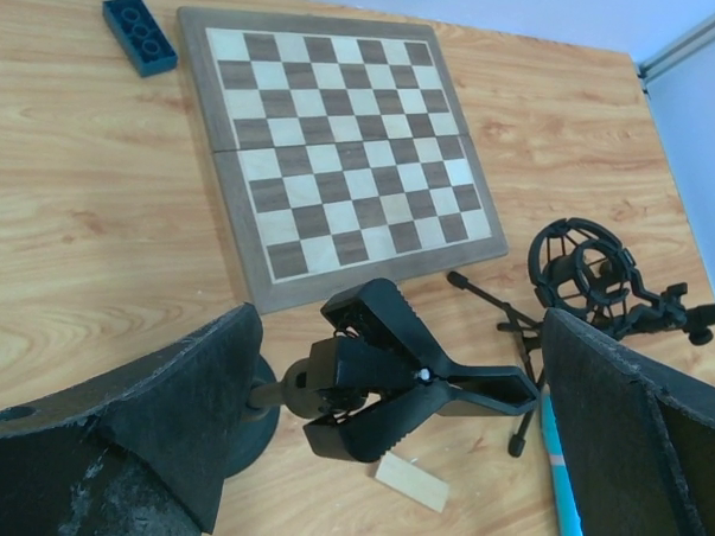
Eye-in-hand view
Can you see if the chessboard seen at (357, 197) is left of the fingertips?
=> Yes.
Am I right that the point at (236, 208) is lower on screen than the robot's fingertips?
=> No.
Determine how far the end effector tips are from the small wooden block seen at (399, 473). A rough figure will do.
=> About 346 mm.
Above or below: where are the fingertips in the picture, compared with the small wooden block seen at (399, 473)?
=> Above.
